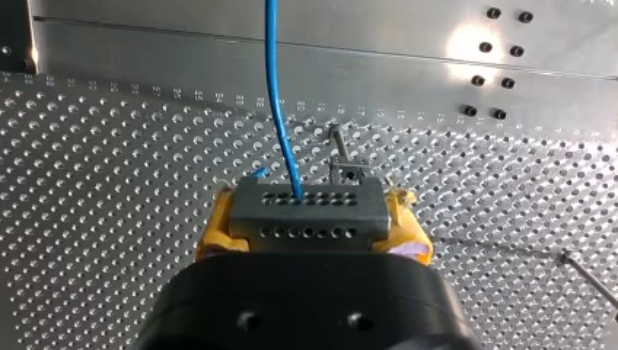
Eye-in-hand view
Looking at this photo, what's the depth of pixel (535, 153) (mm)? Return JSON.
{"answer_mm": 467}
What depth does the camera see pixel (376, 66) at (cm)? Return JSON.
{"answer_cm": 43.4}
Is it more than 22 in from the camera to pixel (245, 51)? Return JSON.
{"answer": false}
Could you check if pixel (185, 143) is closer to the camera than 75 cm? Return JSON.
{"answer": true}
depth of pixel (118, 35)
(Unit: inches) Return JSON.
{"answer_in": 16.7}
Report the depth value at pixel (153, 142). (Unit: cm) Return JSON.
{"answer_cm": 46.4}
